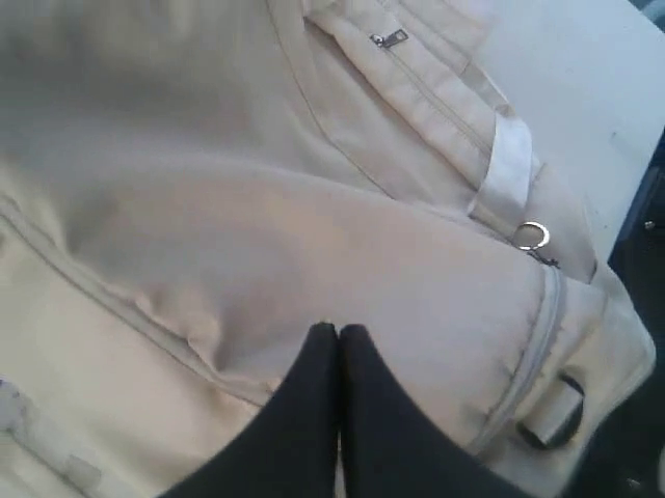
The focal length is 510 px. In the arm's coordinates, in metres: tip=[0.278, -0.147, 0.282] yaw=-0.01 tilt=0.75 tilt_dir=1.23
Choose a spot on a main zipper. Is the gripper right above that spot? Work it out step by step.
Main zipper: pixel (384, 42)
Spot straight below the gripper: (247, 386)
Error right in the picture ≈ 0.103 m
Error up in the picture ≈ 0.270 m
Picture right, in the arm's axes = (cos(yaw), sin(yaw)) = (cos(-0.01), sin(-0.01)) = (1.000, -0.010)
Picture up, in the arm's axes = (-sin(yaw), cos(yaw)) = (0.010, 1.000)
Move = error right × picture right + error up × picture up = 0.103 × (1.000, -0.010) + 0.270 × (0.010, 1.000) = (0.106, 0.269) m
Target = tip + move = (0.278, -0.147) + (0.106, 0.269) = (0.384, 0.122) m
Distance to move = √(0.106² + 0.269²) = 0.289 m
Lined up (within 0.02 m)? 0.289 ≥ 0.02, so no
